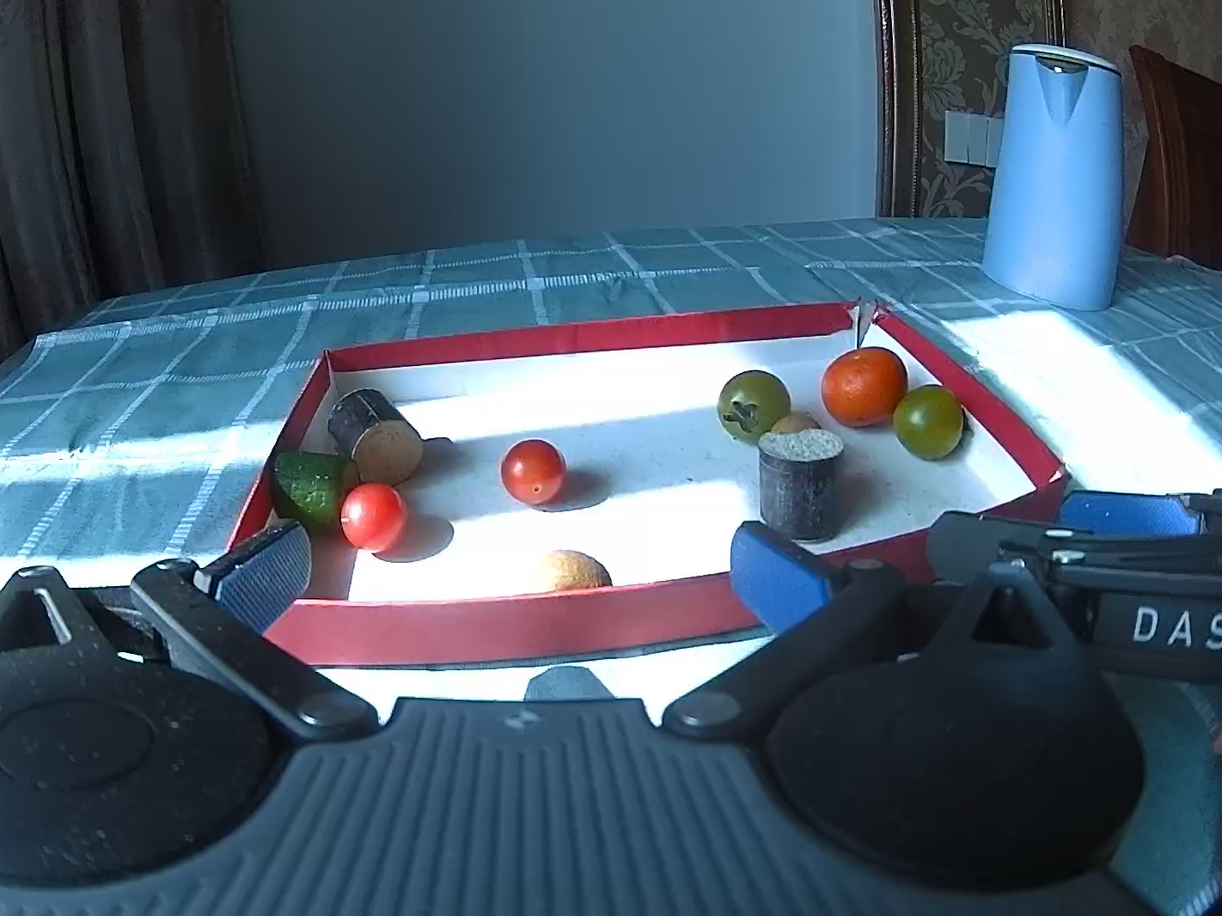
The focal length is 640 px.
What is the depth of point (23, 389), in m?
0.416
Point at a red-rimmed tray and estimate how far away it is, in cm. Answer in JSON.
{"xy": [626, 393], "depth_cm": 33.8}
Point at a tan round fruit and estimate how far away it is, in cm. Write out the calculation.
Position in the image: (559, 570)
Endpoints: (529, 570), (607, 570)
Apparent size = 607 - 529 = 78 px
Actual size ~ 2.5 cm
Depth = focal length * actual size / apparent size = 640 * 2.5 / 78 = 20.5 cm
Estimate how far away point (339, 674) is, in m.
0.186
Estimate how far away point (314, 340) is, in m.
0.450
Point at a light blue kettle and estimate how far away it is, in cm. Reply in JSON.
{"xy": [1041, 175], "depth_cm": 40.8}
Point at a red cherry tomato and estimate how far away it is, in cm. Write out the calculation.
Position in the image: (530, 470)
Endpoints: (533, 439), (533, 504)
Apparent size = 504 - 439 = 65 px
Actual size ~ 2.6 cm
Depth = focal length * actual size / apparent size = 640 * 2.6 / 65 = 25.6 cm
